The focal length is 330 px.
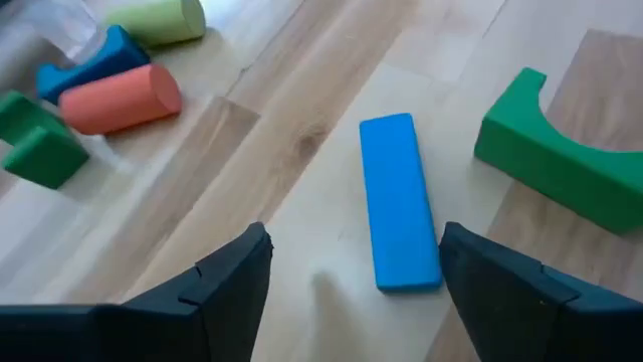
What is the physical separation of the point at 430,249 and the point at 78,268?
18.2 centimetres

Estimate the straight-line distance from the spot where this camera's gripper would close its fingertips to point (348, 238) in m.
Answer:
0.038

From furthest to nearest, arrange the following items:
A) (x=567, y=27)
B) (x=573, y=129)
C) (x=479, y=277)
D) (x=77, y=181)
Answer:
(x=77, y=181) → (x=567, y=27) → (x=573, y=129) → (x=479, y=277)

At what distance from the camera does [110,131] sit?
8.10 inches

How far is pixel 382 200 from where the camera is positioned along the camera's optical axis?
0.450 ft

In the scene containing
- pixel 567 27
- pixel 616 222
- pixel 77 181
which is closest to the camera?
pixel 616 222

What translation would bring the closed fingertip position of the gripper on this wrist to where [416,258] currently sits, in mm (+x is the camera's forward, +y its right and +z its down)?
(15, 25, 10)

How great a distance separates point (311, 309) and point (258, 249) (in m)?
0.062

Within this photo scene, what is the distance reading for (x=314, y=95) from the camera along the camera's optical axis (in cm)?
18.5

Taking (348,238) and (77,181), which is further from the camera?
(77,181)

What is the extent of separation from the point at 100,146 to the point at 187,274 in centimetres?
18.7

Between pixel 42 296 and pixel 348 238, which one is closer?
pixel 348 238

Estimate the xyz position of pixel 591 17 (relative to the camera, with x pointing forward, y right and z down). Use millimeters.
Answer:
(164, 135, -85)

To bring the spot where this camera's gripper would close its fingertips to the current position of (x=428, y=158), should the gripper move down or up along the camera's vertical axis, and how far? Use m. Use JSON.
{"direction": "up", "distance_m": 0.031}

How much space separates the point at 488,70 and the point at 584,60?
0.139 ft

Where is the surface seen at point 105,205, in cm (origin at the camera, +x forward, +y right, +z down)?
(18.8, -12.8, 1.3)

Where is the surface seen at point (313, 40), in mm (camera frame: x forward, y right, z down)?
(203, -7, -90)

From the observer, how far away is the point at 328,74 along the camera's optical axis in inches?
7.45

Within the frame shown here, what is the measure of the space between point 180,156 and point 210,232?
0.055 m

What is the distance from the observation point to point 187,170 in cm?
18.4

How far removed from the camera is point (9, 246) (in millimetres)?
192

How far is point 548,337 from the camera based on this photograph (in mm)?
60

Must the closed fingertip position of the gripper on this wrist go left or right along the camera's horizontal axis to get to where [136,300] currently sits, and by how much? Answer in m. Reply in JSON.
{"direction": "left", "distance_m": 0.046}

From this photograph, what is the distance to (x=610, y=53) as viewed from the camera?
153mm

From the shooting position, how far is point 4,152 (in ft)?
0.751

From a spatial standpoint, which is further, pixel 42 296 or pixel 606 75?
pixel 42 296

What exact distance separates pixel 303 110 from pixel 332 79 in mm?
25
